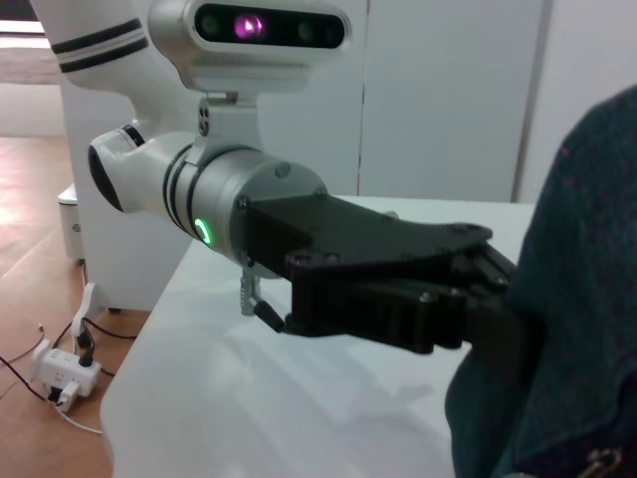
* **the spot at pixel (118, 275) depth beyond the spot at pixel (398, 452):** 129 centimetres
